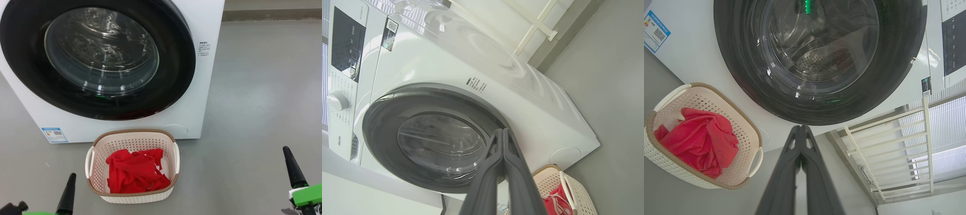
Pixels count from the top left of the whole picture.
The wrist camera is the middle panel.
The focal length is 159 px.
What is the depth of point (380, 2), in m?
0.347
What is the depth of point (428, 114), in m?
0.453
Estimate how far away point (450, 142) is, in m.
0.578
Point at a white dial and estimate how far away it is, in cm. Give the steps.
Position in the image: (338, 100)
Edge pixels: (334, 91), (340, 111)
Apparent span = √((340 − 334)² + (111 − 91)²) = 21 px
Physical span ≈ 5.6 cm
Distance from the camera = focal length × physical span ÷ apparent span = 159 × 5.6 ÷ 21 = 42.4 cm
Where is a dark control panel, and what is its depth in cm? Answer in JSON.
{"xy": [348, 49], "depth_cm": 36.6}
